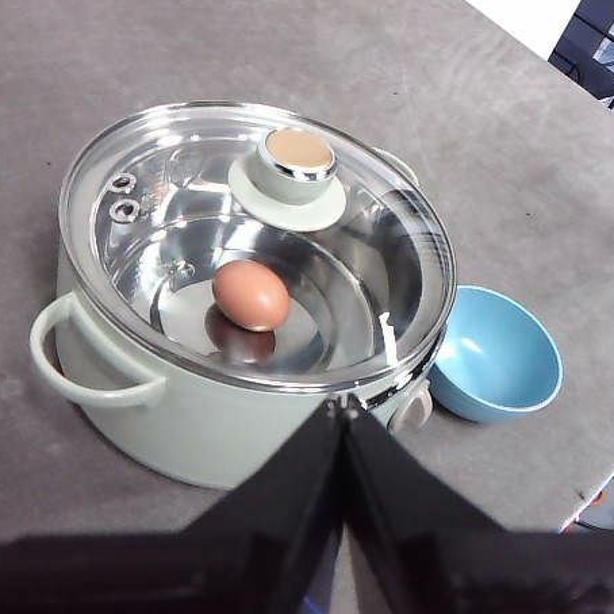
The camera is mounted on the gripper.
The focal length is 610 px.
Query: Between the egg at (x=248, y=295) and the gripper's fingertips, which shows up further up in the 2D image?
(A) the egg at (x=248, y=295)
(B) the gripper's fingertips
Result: (A) the egg at (x=248, y=295)
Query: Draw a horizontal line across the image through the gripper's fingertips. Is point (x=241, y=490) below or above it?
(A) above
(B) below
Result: (B) below
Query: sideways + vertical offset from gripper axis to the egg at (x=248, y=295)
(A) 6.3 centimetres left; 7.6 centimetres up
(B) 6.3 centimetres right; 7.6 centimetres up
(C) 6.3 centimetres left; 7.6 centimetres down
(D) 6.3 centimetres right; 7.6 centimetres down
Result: (C) 6.3 centimetres left; 7.6 centimetres down
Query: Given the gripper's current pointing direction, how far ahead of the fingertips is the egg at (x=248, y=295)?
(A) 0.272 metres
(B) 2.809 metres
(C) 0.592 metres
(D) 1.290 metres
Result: (A) 0.272 metres
